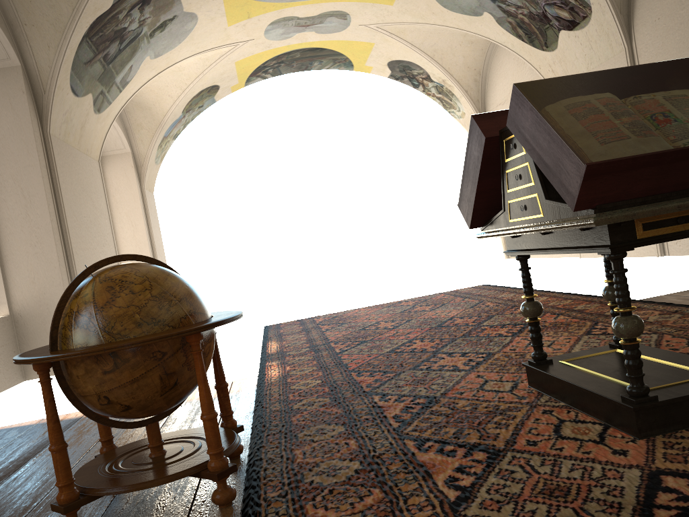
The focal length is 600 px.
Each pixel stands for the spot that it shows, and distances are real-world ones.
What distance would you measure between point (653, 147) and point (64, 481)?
11.0ft

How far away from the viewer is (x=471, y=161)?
4092 mm

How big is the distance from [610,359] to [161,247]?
1744 centimetres

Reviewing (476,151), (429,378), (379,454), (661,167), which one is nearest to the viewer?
(661,167)

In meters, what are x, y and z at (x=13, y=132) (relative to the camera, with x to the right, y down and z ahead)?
(-5.57, -2.31, 10.02)

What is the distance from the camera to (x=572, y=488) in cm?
264

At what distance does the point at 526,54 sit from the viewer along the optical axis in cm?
1486

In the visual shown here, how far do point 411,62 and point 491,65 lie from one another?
8.12 feet

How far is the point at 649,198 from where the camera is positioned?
2.89 meters

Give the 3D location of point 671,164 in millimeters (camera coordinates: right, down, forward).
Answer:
(1525, -494, 2785)

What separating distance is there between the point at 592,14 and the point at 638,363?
1119 centimetres

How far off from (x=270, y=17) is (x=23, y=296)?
937 centimetres

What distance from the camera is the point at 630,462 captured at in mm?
2794

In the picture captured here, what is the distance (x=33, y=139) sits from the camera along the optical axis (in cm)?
1006

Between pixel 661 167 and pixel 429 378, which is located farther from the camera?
pixel 429 378

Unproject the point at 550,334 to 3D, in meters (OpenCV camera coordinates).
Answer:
(2.09, 0.65, 6.06)

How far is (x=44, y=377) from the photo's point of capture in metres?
3.07

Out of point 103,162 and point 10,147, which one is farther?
point 103,162

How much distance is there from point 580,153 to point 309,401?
3151mm

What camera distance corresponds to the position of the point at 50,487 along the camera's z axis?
4068mm

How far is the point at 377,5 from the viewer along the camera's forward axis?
1541 cm

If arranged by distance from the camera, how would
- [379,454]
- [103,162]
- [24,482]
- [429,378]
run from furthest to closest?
[103,162] > [429,378] > [24,482] > [379,454]

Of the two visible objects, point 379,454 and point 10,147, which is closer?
point 379,454
